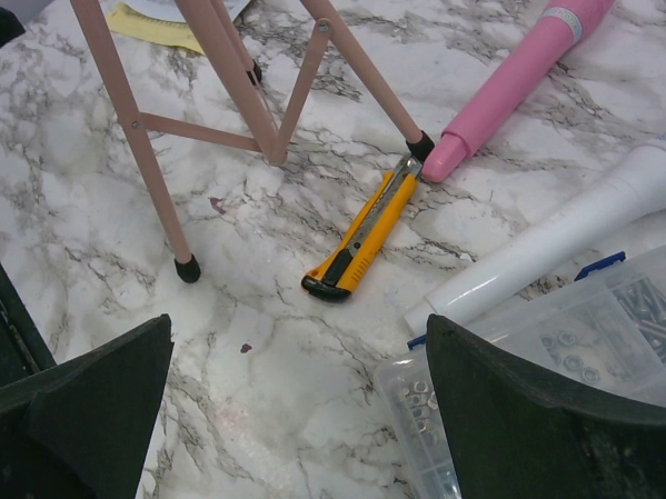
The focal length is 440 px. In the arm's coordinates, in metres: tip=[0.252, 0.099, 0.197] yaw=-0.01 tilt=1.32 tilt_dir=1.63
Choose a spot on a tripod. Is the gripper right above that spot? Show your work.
Tripod: pixel (207, 17)
Spot straight below the gripper: (370, 404)
Offset right in the picture ~ -0.066 m
Offset up in the picture ~ 0.213 m
Picture right, in the arm's axes = (cos(yaw), sin(yaw)) = (cos(-0.01), sin(-0.01)) = (1.000, -0.010)
Picture up, in the arm's axes = (-sin(yaw), cos(yaw)) = (0.010, 1.000)
Move = offset right * picture right + offset up * picture up = -0.066 * (1.000, -0.010) + 0.213 * (0.010, 1.000) = (-0.064, 0.214) m
Target = tip + move = (0.252, 0.099) + (-0.064, 0.214) = (0.188, 0.313) m
Distance to move = sqrt((-0.064)**2 + 0.214**2) = 0.223 m
Lined up (within 0.02 m)? 0.223 >= 0.02, so no
